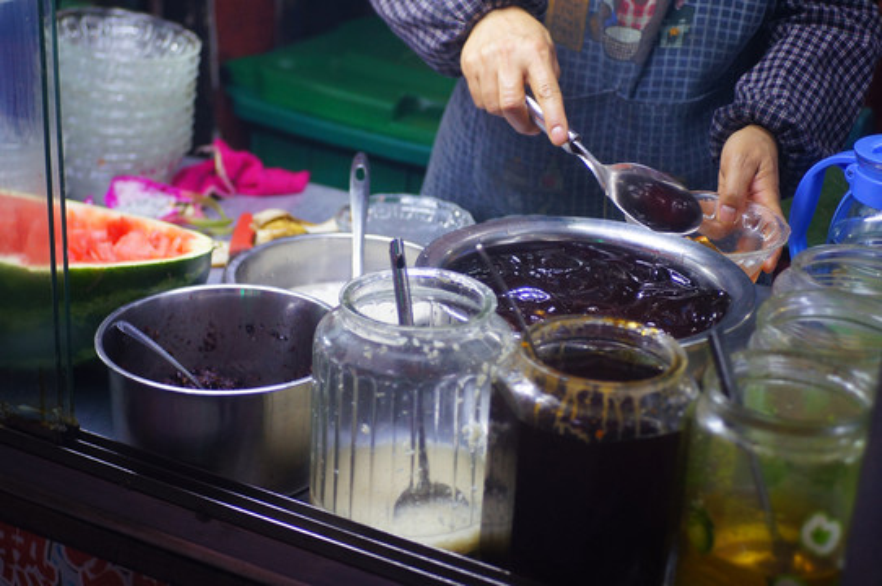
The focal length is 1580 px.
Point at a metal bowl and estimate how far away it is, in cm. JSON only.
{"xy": [628, 240], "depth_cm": 141.6}
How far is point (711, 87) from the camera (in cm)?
191.0
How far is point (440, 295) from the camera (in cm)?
122.8
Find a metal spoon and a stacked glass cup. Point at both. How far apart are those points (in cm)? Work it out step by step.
Metal spoon: pixel (422, 472), depth ≈ 118.8 cm
Stacked glass cup: pixel (124, 96), depth ≈ 204.7 cm
Gap across the image ≈ 55.7 cm
Depth gap = 204.7 − 118.8 = 85.9 cm
Total distance = √(gap across the image² + depth gap²) = √(55.7² + 85.9²) = 102.4 cm
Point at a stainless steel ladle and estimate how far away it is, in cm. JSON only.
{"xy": [637, 188], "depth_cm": 154.7}
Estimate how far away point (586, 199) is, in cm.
196.5
